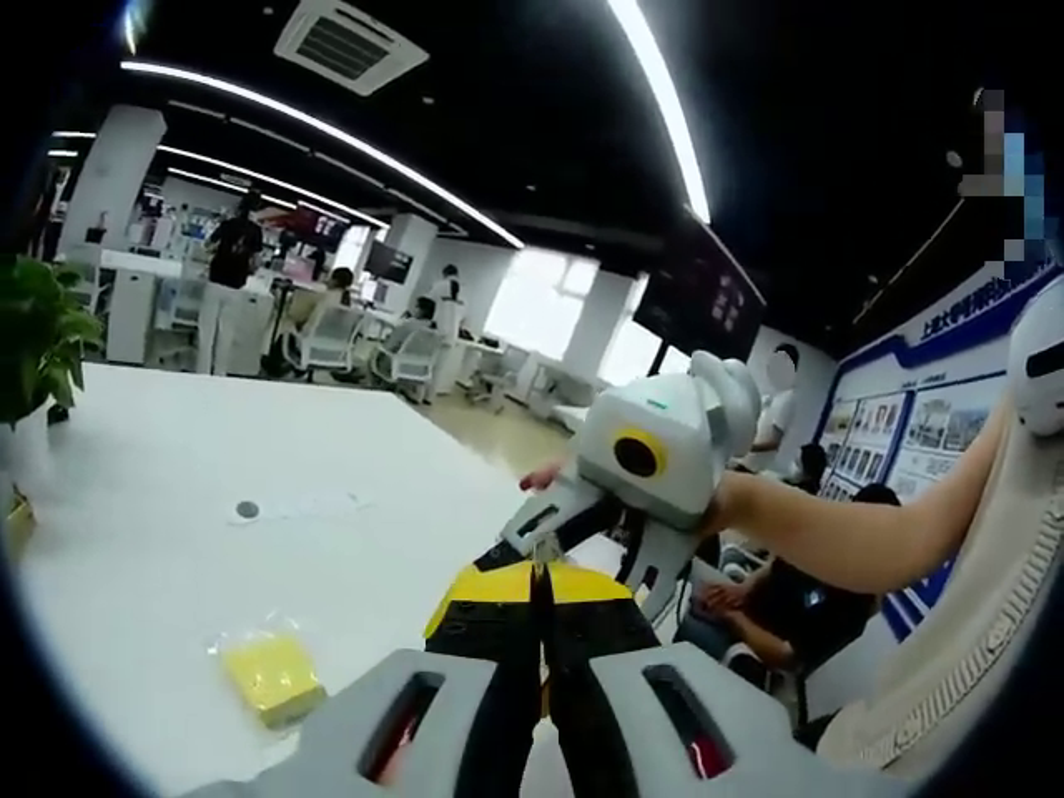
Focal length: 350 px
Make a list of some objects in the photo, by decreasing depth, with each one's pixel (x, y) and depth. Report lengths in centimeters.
- white office chair: [496, 374], 510.4 cm
- white desk: [458, 361], 442.4 cm
- black computer monitor: [386, 263], 330.2 cm
- white office chair: [409, 354], 309.9 cm
- white desk: [572, 418], 235.4 cm
- white office chair: [326, 341], 234.7 cm
- black computer monitor: [697, 296], 85.9 cm

